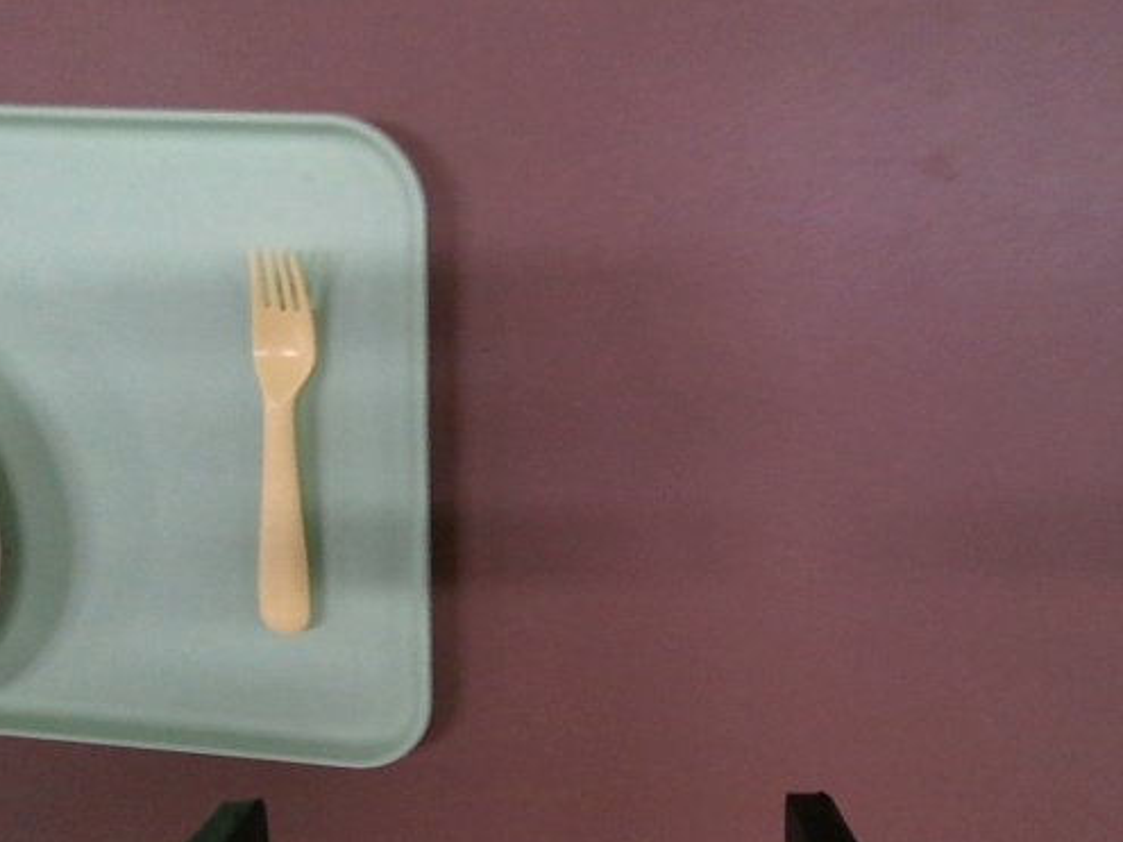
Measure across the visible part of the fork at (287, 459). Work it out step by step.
True span ≈ 15.6 cm
Edges: (281, 252), (292, 631)
Span in pixels = √((292 - 281)² + (631 - 252)²) = 379 px
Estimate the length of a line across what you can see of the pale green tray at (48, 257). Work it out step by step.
True span ≈ 27.3 cm
Edges: (142, 112), (142, 745)
Span in pixels = 745 - 112 = 633 px
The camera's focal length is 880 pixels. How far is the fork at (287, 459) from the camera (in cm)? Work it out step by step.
Distance = focal length × true span / span in pixels = 880 × 15.6 / 379 = 36.2 cm
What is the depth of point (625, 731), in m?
0.379
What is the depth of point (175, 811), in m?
0.416
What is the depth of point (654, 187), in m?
0.314
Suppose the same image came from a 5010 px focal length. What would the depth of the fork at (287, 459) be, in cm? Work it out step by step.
Distance = focal length × true span / span in pixels = 5010 × 15.6 / 379 = 206.2 cm
